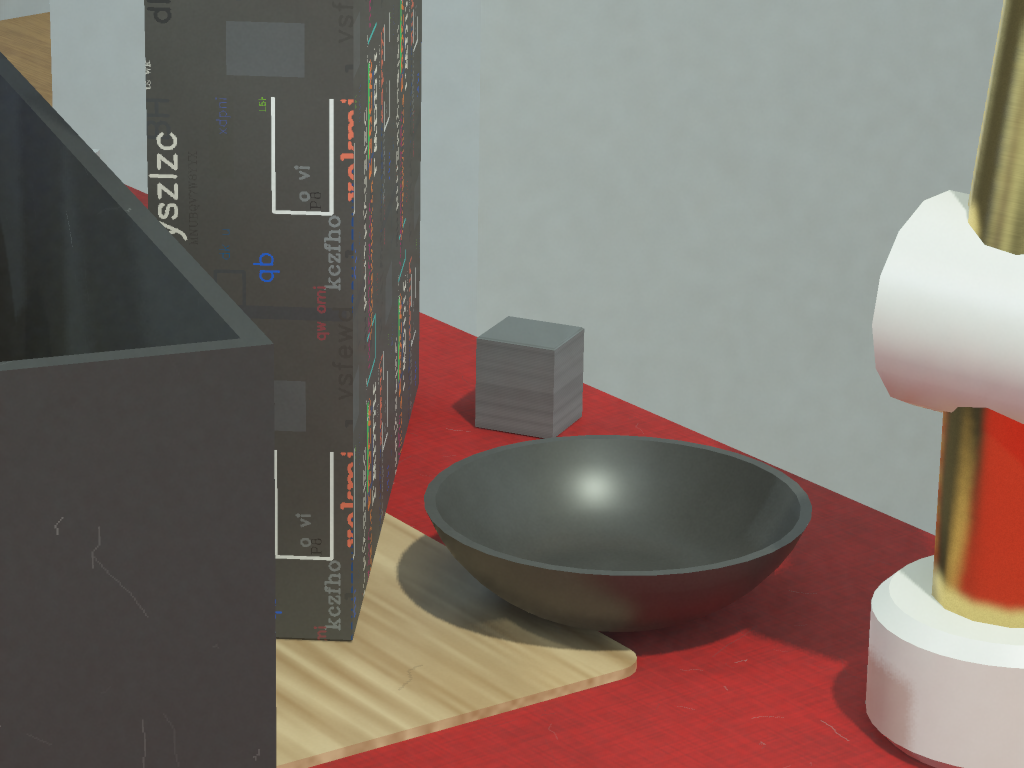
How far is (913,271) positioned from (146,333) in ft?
0.587

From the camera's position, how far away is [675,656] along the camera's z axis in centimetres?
85.9

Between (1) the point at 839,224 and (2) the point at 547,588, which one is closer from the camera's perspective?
(2) the point at 547,588

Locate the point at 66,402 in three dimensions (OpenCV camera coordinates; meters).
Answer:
(-0.092, 0.004, 0.692)

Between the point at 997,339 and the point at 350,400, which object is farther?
the point at 350,400

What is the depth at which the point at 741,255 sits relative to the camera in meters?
2.824

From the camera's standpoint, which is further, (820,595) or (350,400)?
(820,595)

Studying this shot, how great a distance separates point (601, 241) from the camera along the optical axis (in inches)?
107.21

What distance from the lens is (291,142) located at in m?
0.814

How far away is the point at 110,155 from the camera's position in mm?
3079

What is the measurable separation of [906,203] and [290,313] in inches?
84.32

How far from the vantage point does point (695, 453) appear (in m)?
0.919

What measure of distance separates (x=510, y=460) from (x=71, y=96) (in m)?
2.257

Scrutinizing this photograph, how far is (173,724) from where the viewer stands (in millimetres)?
724

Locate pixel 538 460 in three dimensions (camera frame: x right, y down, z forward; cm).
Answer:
(0.7, 2.1, 91.9)

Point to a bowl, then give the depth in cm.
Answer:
(617, 527), 91.6 cm

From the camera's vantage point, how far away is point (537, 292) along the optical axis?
2696mm

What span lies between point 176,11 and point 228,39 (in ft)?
0.046
